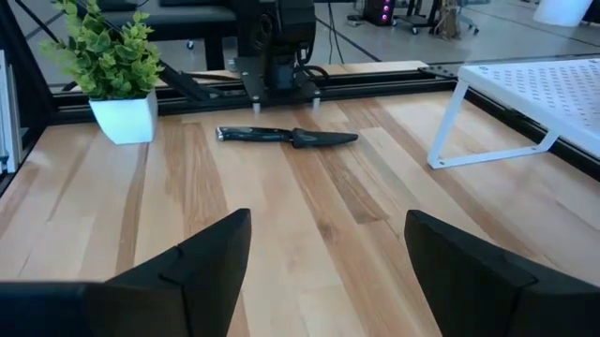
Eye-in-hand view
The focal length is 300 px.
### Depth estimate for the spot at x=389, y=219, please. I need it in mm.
335 mm

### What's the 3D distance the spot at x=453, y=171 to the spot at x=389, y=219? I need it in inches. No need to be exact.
6 in

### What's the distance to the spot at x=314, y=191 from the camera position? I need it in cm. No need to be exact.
36 cm

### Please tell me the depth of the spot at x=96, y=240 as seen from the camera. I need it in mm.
291 mm

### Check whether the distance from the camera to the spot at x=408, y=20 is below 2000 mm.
Nope

